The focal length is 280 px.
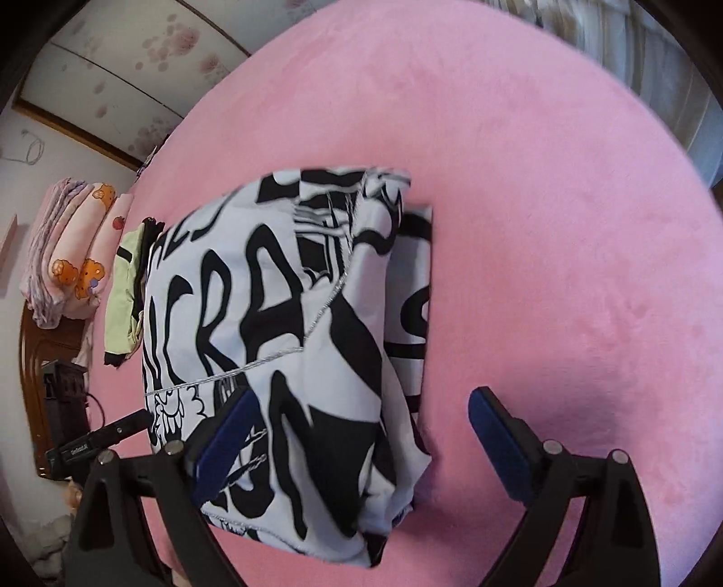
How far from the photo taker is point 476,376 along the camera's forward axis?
119 millimetres

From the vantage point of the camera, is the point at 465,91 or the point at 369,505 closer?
the point at 369,505

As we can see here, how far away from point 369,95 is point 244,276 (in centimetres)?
19.9

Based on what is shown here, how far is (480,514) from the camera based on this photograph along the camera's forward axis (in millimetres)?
100

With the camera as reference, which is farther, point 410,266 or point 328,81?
point 328,81

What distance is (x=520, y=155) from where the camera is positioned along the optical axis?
0.127 meters

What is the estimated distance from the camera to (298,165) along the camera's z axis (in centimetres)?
21.6

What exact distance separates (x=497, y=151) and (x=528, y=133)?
2.9 cm

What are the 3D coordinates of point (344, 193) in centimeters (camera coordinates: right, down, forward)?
(-1.1, -7.5, 16.6)

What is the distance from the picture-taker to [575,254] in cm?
10.5

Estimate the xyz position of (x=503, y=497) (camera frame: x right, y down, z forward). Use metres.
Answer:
(0.068, 0.089, 0.098)

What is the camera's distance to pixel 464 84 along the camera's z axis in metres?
0.156

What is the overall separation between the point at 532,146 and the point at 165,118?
97.00 inches

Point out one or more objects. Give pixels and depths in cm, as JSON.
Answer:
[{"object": "bare bedspread", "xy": [542, 226], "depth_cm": 11.6}]

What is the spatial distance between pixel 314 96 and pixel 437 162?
205mm

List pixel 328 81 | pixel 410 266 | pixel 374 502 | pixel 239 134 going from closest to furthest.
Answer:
1. pixel 374 502
2. pixel 410 266
3. pixel 328 81
4. pixel 239 134

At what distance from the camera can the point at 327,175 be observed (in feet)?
0.571

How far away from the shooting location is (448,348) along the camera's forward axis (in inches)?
5.05
